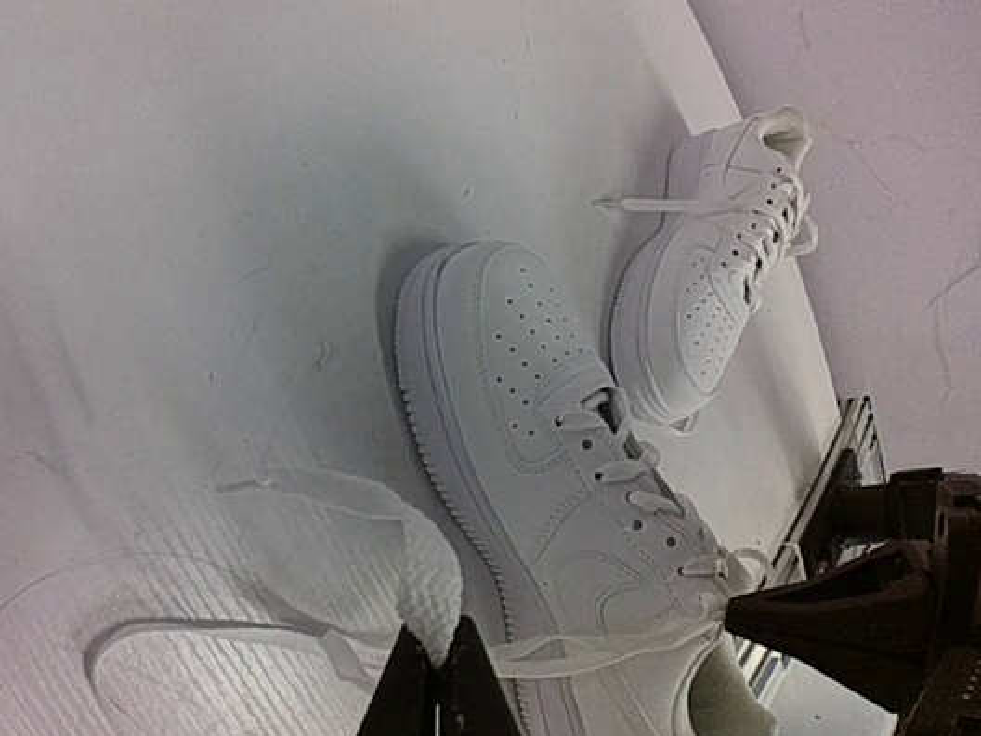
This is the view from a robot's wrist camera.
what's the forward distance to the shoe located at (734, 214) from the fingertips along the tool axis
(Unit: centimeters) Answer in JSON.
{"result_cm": 31.2}
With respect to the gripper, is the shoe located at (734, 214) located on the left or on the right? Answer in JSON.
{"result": "right"}
